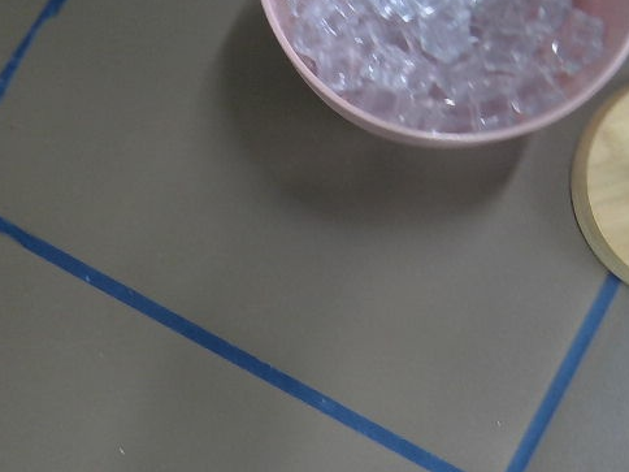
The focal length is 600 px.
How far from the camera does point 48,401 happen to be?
0.361m

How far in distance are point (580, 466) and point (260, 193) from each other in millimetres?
260

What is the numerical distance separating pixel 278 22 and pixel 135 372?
219 mm

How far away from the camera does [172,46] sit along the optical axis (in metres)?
0.394

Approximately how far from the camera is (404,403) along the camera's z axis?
364 mm

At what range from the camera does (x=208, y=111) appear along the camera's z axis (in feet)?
1.272

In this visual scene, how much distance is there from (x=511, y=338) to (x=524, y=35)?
0.182m

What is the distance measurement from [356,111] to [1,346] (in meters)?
0.254

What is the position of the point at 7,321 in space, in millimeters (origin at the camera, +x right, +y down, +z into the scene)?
(-187, 52, 367)

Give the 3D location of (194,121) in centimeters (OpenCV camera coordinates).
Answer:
(-7.6, -7.2, 38.7)

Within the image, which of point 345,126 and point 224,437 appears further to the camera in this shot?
point 345,126

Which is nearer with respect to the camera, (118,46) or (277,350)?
(277,350)

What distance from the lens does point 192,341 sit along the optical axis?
0.367 metres

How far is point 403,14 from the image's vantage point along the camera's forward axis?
36.2cm

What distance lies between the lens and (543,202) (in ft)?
1.258

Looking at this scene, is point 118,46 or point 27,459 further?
point 118,46

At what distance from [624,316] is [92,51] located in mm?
377

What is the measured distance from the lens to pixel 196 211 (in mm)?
379

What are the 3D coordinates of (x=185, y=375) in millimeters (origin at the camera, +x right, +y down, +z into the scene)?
(-79, 85, 364)

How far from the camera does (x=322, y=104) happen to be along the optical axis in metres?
0.390

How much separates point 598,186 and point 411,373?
0.164 metres
